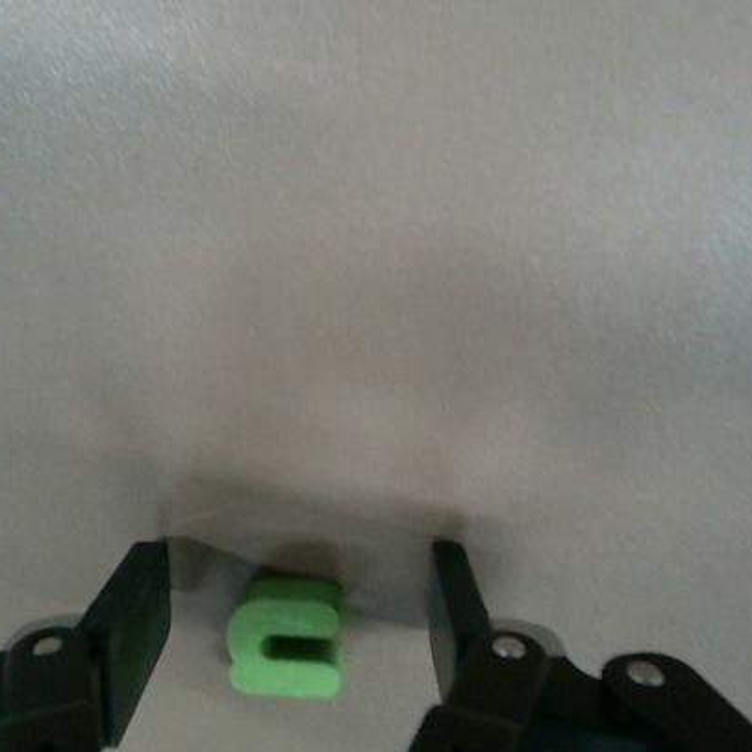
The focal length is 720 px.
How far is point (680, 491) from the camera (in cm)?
14.5
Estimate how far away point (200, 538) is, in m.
0.155
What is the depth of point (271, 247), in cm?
14.1
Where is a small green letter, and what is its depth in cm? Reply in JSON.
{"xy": [284, 626], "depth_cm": 14.9}
